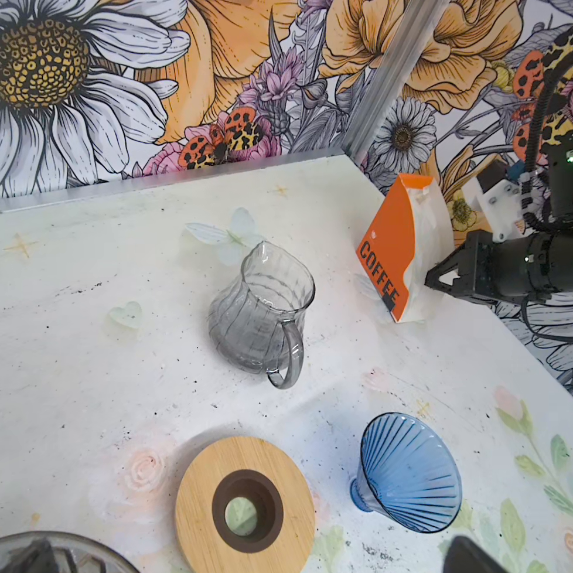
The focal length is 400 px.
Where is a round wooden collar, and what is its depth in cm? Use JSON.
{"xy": [241, 467], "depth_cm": 34.7}
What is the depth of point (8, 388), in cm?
34.9
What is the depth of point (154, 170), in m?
0.579
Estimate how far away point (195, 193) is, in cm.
56.2
